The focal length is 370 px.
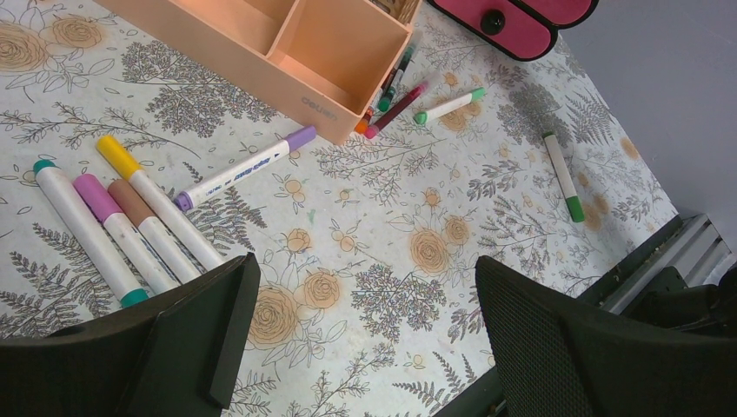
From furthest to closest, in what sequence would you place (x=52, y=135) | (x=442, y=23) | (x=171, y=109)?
(x=442, y=23), (x=171, y=109), (x=52, y=135)

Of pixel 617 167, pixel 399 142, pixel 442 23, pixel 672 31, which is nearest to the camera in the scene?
pixel 399 142

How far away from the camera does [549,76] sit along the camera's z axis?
22.14 inches

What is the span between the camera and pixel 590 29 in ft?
2.169

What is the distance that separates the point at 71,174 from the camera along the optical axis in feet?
0.734

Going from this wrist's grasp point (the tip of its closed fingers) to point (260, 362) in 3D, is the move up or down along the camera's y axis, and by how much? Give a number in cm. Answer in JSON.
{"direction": "down", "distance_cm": 7.4}

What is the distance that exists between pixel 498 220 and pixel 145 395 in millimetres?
356

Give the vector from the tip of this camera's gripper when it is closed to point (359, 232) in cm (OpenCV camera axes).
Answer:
(-0.7, -0.3, 15.1)

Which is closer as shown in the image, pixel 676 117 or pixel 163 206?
pixel 163 206

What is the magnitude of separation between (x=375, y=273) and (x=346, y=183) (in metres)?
0.078

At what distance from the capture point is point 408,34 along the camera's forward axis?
286mm

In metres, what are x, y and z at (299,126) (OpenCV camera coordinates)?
(-0.060, -0.072, 0.315)

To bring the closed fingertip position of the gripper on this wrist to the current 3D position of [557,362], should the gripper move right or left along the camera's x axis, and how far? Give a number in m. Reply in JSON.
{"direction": "right", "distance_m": 0.044}

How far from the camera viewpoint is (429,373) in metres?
0.279

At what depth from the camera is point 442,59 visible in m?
0.450

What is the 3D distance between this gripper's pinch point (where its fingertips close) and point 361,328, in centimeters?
13.6

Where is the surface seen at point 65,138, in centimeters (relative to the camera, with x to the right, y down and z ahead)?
(-19.0, -4.6, 23.0)

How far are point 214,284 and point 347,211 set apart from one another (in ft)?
0.649

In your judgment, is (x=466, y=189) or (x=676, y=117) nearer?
(x=466, y=189)

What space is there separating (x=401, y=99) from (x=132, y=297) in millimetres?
285

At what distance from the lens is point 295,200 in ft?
0.937

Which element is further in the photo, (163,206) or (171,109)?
(171,109)

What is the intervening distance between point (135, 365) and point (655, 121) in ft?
2.596

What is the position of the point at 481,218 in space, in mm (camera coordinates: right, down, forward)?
(111, 6, 371)

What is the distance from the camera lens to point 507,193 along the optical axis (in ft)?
1.328

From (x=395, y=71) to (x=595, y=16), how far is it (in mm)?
495

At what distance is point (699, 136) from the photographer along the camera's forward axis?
594 mm
